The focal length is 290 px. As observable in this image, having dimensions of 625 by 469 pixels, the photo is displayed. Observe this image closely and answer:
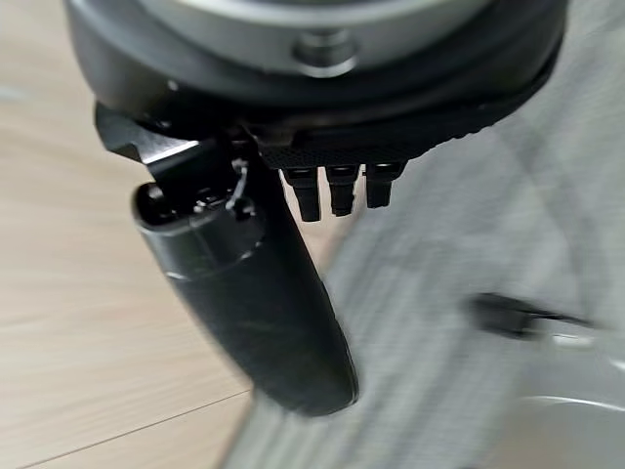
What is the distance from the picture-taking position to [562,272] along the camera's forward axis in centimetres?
50.5

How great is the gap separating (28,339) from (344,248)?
23.42 inches

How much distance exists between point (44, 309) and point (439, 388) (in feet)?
2.205

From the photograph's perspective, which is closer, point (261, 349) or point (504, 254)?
point (261, 349)

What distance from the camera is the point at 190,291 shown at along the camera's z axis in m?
0.069

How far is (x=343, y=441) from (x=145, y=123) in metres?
0.832

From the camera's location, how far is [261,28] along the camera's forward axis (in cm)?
4.5

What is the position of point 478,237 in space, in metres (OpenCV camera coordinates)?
(0.333, -0.011, 0.585)

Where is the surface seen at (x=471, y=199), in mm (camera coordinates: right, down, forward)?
(325, -89, 597)

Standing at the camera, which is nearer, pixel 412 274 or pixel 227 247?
pixel 227 247

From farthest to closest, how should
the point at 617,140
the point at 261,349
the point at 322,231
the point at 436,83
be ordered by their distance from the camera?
1. the point at 322,231
2. the point at 617,140
3. the point at 261,349
4. the point at 436,83

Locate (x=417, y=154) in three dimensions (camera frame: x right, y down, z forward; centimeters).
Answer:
(2.6, -2.2, 7.3)

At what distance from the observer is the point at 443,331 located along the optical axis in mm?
608

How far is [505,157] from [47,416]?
2.885ft

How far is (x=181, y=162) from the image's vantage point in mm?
64

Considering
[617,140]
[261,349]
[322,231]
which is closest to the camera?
[261,349]

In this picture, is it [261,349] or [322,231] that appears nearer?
[261,349]

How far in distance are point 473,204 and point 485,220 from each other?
0.132 feet

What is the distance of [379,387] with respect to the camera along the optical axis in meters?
0.674

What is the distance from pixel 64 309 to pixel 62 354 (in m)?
0.075

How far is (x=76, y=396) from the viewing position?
0.444m

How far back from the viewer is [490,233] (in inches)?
22.58

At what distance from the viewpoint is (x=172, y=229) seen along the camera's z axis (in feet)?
0.202
